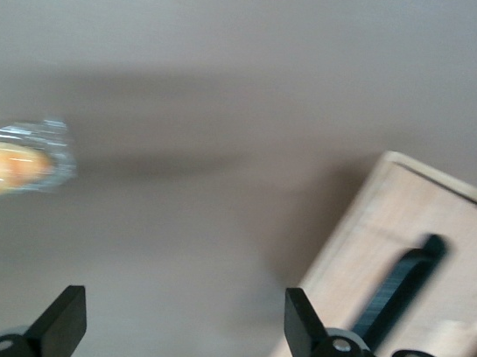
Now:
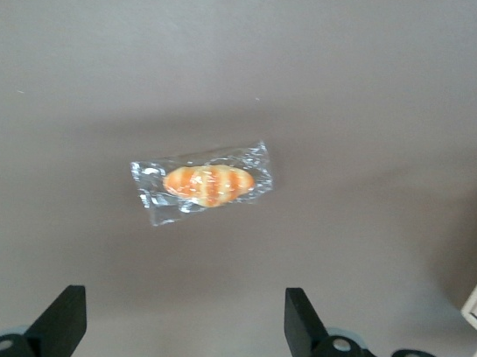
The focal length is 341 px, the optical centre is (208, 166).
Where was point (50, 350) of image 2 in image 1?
on the gripper
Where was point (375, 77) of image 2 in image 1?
[201, 49]
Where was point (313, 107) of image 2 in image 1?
[125, 78]
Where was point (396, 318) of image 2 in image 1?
[230, 309]
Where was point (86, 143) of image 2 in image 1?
out of view
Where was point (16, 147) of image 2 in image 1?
out of view
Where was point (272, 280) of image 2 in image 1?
[86, 278]
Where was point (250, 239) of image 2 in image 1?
[53, 233]
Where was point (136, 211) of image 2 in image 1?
out of view
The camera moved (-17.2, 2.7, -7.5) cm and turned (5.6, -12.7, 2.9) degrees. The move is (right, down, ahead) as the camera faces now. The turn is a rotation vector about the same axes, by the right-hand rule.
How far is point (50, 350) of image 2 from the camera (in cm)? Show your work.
In image 1: it moves with the camera, so can't triangulate
Depth by eye ≈ 11.5 cm
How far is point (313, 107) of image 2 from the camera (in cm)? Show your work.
In image 1: (125, 78)
Lens distortion: small
Without the rotation = (125, 78) rotated by (-5.6, 12.7, -2.9) degrees = (200, 117)
Shift in x = 200 - 313 = -113 px
Pixels from centre = 200 - 208 = -8 px
Depth = (focal length * move right - pixels from centre * move ahead) / shift = (341 * (-17.2) - (-8) * (-7.5)) / (-113) = (-5865.2 - 60) / (-113) = -5925.2 / (-113) = 52.4 cm
